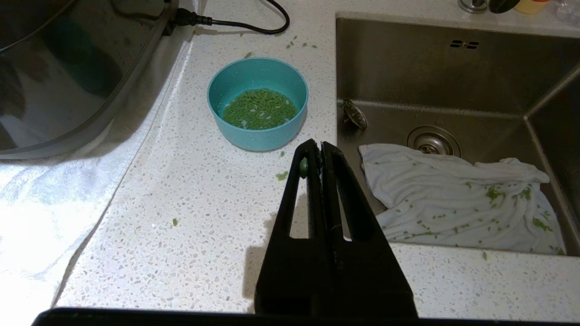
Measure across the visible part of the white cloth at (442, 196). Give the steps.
Actual size ≈ 33.3 cm
Opposite edges: (371, 191), (551, 206)
Apparent size = √((551 - 371)² + (206 - 191)²) = 181 px
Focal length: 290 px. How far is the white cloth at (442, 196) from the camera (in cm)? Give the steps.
Depth = focal length · actual size / apparent size = 290 · 33.3 / 181 = 53.4 cm
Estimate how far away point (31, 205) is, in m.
0.279
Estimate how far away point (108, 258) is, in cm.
26.0
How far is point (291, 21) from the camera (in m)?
0.443
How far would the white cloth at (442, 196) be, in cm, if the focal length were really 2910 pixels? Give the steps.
Depth = focal length · actual size / apparent size = 2910 · 33.3 / 181 = 535.4 cm
